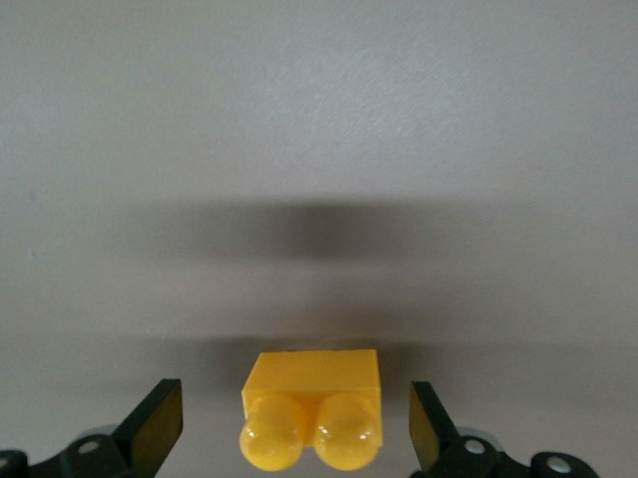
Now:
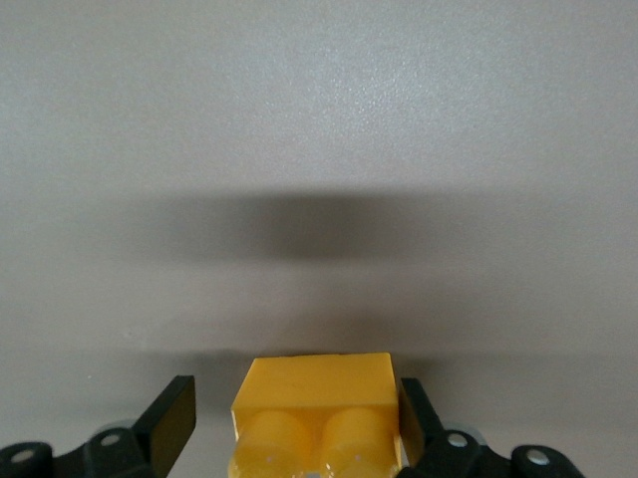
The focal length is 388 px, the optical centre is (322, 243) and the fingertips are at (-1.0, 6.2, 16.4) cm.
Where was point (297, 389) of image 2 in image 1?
[297, 377]
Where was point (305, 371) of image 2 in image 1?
[304, 363]
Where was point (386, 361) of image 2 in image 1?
[372, 356]
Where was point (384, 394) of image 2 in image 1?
[370, 382]
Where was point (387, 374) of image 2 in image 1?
[372, 366]
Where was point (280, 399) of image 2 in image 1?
[282, 385]
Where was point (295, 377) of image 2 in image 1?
[295, 368]
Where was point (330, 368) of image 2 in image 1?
[325, 361]
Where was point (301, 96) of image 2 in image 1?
[305, 110]
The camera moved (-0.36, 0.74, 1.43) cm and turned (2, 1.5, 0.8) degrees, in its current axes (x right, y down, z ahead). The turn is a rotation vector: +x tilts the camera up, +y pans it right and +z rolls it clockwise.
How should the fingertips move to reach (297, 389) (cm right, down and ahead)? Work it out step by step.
Match in image 1: (297, 377)
Lens distortion: small
Corrected for the turn = (297, 377) rotated by (-2, -1.5, -0.8) degrees = (288, 393)
Disparity in x = 288 − 297 = -9 px, too small to triangulate
Depth by eye ≈ 15.1 cm
Right of the camera = (x − centre x) × depth / focal length = (297 − 322) × 15.1 / 388 = -1.0 cm
Down from the camera = (y − centre y) × depth / focal length = (389 − 243) × 15.1 / 388 = 5.7 cm
Offset = (right, down, depth) − fingertips = (-1.0, 5.7, 15.1) − (-1.0, 6.2, 16.4) = (0.0, -0.5, -1.3) cm
Between the fingers? yes
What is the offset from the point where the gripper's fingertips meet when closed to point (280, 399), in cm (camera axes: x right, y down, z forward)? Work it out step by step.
Match in image 1: (282, 385)
Lens distortion: small
Corrected for the turn = (282, 385) rotated by (-2, -1.5, -0.8) degrees = (273, 402)
Disparity in x = 273 − 280 = -7 px, too small to triangulate
Depth by eye ≈ 14.6 cm
Right of the camera = (x − centre x) × depth / focal length = (280 − 322) × 14.6 / 388 = -1.6 cm
Down from the camera = (y − centre y) × depth / focal length = (399 − 243) × 14.6 / 388 = 5.9 cm
Offset = (right, down, depth) − fingertips = (-1.6, 5.9, 14.6) − (-1.0, 6.2, 16.4) = (-0.6, -0.3, -1.8) cm
Between the fingers? yes
